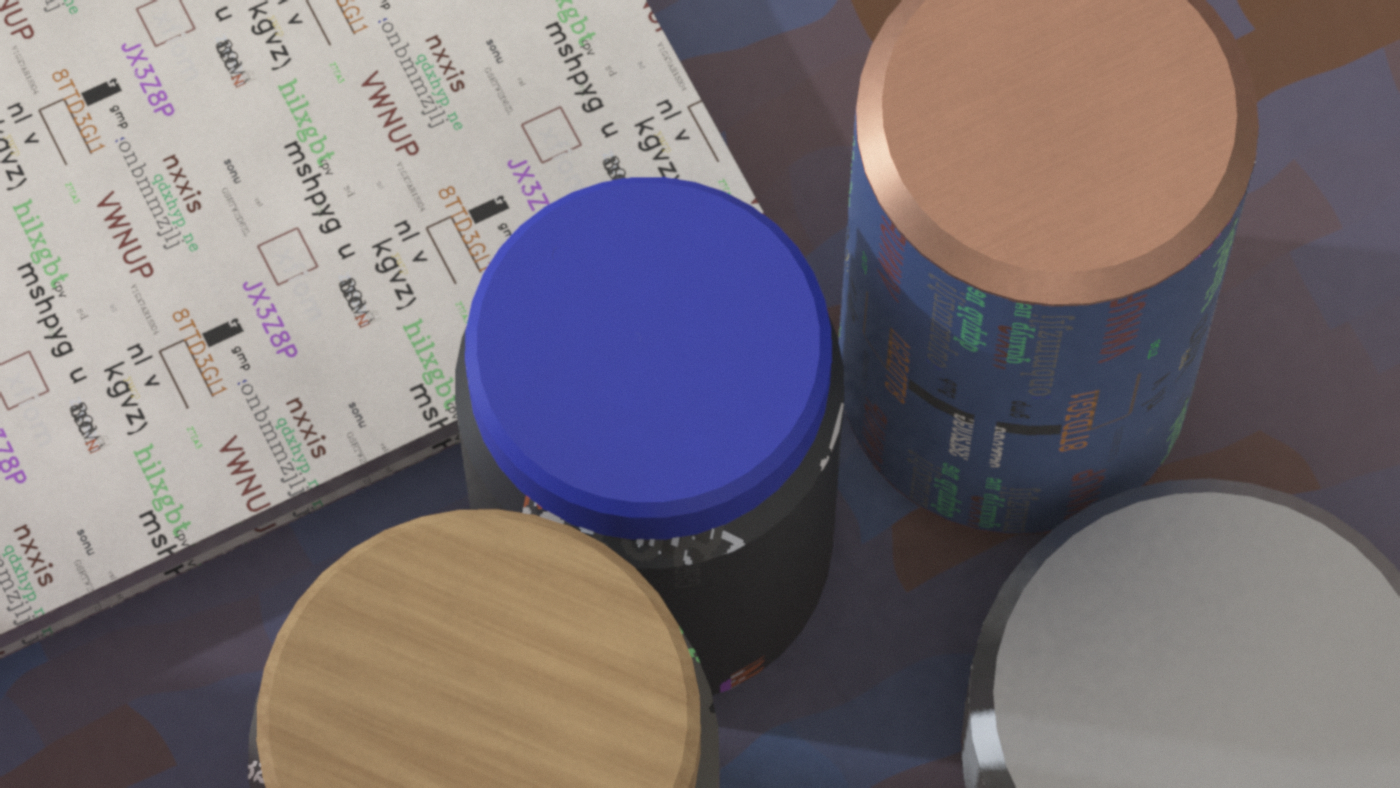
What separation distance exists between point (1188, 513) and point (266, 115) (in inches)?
7.53

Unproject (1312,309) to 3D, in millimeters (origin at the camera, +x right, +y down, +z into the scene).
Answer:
(116, -16, 880)

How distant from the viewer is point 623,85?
2.897 ft

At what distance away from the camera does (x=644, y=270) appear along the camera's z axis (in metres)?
0.771

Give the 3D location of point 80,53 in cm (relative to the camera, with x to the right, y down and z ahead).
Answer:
(-11.8, -6.5, 88.6)

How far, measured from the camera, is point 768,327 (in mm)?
768

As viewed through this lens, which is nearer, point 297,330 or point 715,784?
point 715,784

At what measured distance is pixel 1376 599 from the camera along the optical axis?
82.3 centimetres

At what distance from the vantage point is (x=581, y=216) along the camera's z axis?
0.775 meters

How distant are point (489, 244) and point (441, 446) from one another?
1.53 inches

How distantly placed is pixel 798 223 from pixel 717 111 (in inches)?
1.10

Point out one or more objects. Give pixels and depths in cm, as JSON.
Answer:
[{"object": "jar", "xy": [664, 404], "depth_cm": 76.3}]

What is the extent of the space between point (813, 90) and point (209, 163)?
4.59 inches

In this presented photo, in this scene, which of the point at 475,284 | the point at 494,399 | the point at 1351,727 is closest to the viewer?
the point at 494,399

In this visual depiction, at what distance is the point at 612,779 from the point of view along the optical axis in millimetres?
703

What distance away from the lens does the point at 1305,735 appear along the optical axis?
2.670ft

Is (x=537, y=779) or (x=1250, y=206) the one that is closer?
(x=537, y=779)

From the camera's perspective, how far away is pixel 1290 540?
0.827m
